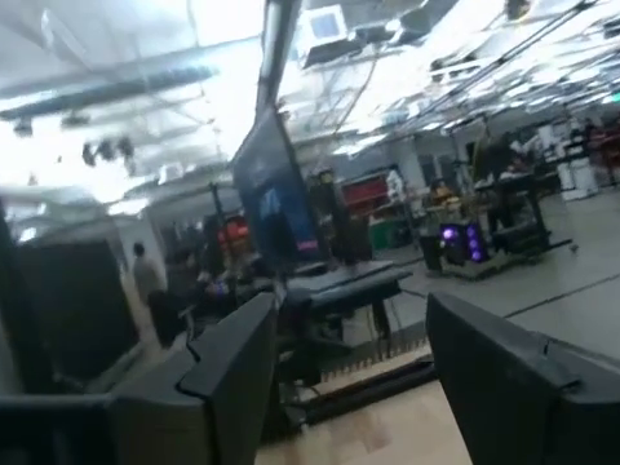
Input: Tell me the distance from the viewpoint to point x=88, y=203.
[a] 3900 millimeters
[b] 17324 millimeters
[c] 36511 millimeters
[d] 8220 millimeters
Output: [a]
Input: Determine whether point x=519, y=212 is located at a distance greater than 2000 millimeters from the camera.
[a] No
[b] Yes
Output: [b]
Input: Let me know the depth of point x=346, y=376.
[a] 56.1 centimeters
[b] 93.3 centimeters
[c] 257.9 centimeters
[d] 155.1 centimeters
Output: [b]
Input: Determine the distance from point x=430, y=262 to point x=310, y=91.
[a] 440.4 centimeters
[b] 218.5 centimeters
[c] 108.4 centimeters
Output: [b]
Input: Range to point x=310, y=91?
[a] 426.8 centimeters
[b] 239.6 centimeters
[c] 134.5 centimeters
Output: [a]
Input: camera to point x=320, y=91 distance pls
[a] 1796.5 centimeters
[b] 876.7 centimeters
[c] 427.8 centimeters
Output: [c]
